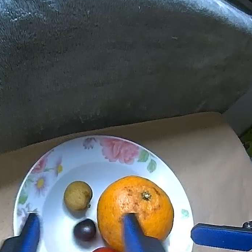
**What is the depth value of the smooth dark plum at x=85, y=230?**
About 0.175 m

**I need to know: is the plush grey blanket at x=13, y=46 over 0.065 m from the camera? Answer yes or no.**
Yes

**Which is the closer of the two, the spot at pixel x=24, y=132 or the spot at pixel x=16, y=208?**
The spot at pixel x=16, y=208

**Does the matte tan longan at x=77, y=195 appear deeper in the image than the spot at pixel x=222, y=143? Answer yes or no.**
No

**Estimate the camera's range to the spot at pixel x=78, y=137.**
About 0.235 m

